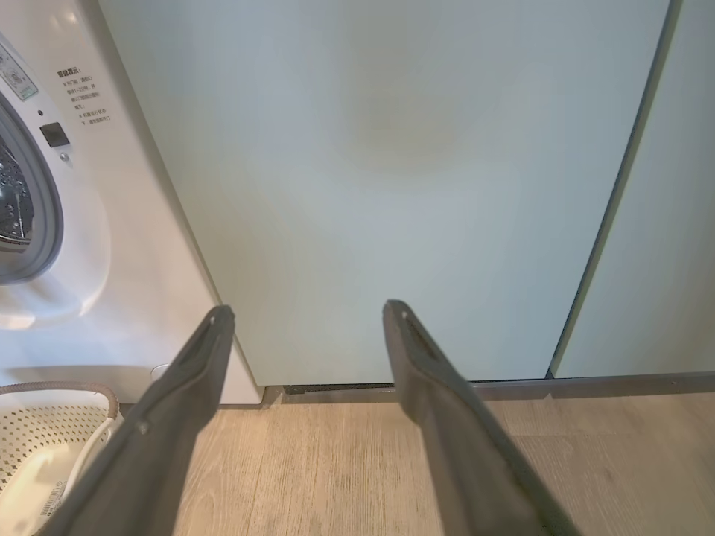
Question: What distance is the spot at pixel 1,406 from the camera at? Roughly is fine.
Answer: Around 50 cm.

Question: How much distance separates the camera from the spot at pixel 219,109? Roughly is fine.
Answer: Approximately 30 cm.

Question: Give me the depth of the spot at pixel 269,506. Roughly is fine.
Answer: Maybe 49 cm.

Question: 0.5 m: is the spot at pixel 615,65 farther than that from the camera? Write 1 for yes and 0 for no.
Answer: 0

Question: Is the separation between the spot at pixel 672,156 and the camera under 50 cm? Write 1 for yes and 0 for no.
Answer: 1

